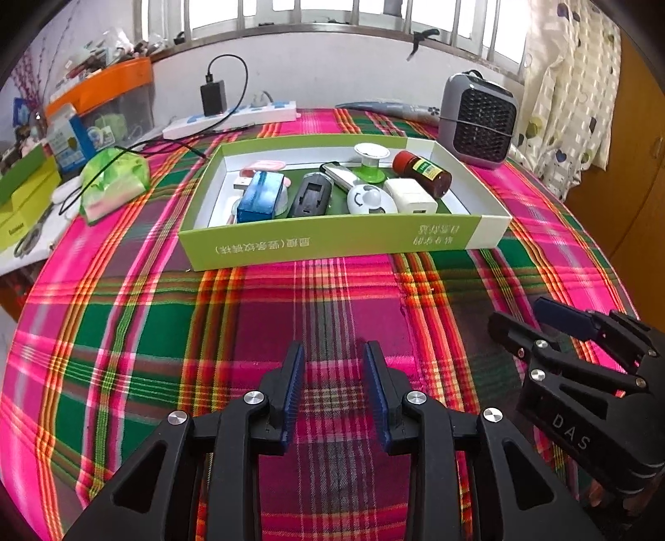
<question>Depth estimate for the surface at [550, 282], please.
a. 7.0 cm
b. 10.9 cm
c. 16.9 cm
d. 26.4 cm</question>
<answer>c.</answer>
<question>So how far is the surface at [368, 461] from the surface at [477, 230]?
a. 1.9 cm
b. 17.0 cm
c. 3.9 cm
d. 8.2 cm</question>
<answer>b.</answer>
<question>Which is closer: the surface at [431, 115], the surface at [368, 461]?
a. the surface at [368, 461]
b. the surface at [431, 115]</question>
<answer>a.</answer>
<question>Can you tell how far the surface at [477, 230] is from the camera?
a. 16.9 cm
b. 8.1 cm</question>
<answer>a.</answer>
